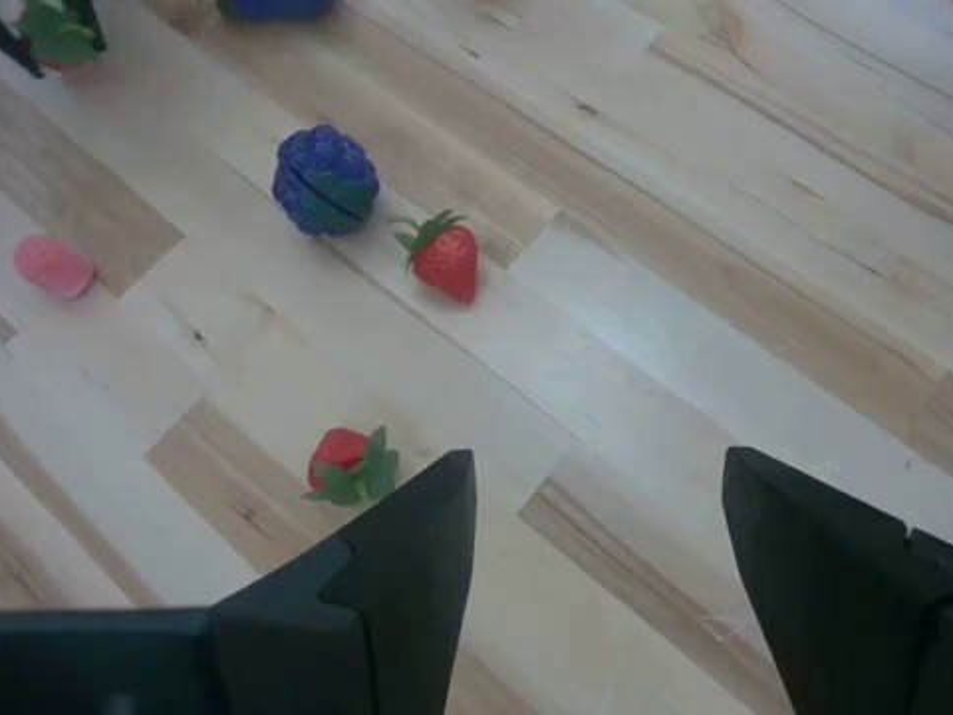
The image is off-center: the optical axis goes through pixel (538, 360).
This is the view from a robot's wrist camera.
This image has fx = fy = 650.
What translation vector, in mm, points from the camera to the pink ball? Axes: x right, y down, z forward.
(-239, -49, 311)
